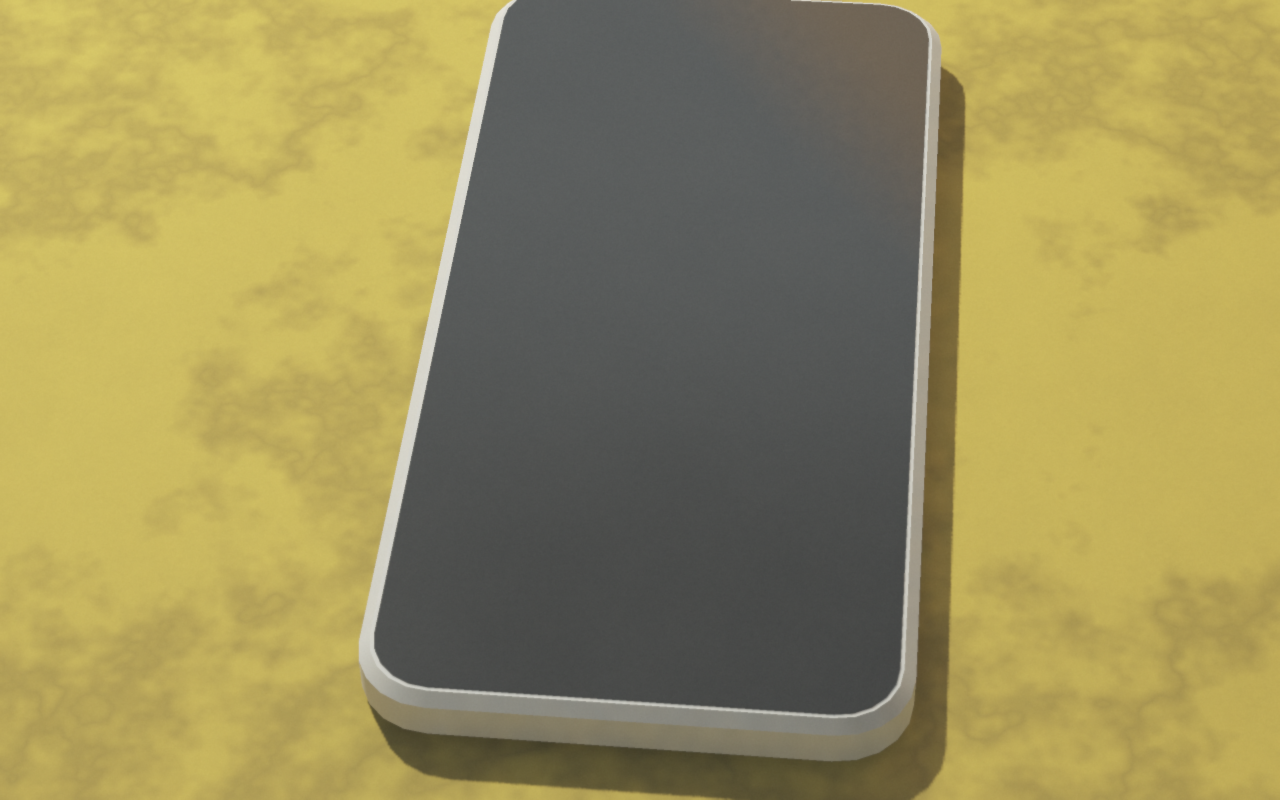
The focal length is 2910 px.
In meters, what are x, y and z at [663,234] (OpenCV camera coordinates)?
(0.003, -0.023, 0.409)

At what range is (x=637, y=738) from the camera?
35.3 cm

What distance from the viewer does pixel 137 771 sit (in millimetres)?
355

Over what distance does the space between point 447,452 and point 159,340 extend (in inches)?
2.07

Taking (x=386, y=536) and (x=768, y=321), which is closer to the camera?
(x=386, y=536)

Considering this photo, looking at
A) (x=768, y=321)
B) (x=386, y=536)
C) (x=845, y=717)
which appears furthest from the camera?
(x=768, y=321)

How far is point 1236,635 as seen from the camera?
36.7cm

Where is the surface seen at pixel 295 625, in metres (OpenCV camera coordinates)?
(-0.044, 0.029, 0.371)

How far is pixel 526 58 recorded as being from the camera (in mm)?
437

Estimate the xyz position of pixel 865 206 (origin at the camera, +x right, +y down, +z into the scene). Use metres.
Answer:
(0.032, -0.027, 0.413)

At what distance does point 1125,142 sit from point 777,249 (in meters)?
0.063

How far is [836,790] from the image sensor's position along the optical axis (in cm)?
35.1

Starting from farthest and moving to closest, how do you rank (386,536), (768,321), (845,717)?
(768,321), (386,536), (845,717)

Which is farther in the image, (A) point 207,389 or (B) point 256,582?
(A) point 207,389

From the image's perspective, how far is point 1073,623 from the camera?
369 millimetres

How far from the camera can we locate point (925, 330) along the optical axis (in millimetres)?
396

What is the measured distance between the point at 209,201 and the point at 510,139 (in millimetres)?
46

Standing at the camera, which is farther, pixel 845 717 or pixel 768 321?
pixel 768 321

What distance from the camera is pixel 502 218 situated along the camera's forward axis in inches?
16.23

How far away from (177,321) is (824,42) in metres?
0.107

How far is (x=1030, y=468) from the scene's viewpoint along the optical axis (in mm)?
388

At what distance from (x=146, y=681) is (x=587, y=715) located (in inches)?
2.25

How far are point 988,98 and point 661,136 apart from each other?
0.175 ft
